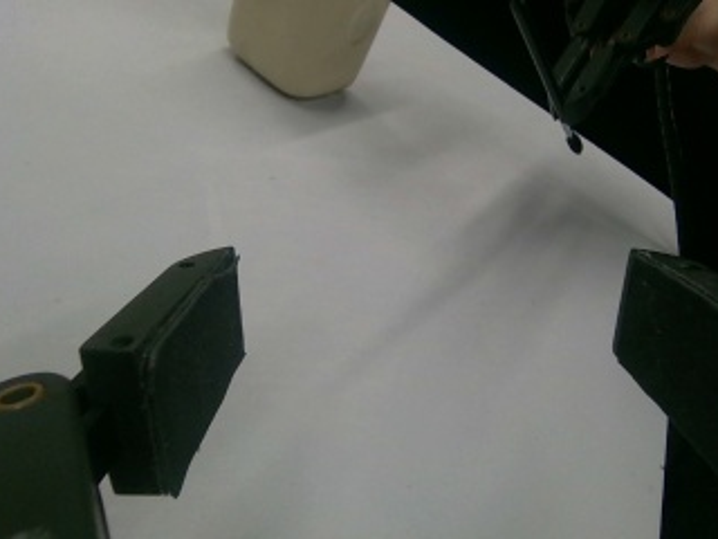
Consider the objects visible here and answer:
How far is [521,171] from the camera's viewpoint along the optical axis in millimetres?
419

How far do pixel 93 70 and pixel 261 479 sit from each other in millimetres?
243

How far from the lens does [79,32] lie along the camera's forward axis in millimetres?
295

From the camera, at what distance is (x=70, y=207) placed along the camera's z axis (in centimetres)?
20.7

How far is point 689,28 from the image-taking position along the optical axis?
1.035 feet

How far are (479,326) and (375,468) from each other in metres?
0.106

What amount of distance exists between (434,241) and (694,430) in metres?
0.223

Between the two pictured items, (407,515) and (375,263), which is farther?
(375,263)

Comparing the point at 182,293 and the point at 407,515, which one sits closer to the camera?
the point at 182,293

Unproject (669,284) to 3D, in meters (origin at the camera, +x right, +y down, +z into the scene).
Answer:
(0.057, 0.003, 0.086)

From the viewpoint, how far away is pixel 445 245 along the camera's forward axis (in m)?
0.300

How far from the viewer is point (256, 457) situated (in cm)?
16.9

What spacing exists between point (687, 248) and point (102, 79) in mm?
514

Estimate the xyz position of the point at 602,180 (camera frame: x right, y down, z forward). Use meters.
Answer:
(0.249, -0.091, 0.485)

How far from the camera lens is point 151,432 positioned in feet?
0.230

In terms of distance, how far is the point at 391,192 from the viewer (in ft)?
1.036

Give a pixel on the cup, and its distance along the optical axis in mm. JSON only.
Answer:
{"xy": [308, 39], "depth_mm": 313}

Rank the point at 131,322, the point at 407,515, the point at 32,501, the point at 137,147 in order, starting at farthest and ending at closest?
the point at 137,147 > the point at 407,515 > the point at 131,322 > the point at 32,501
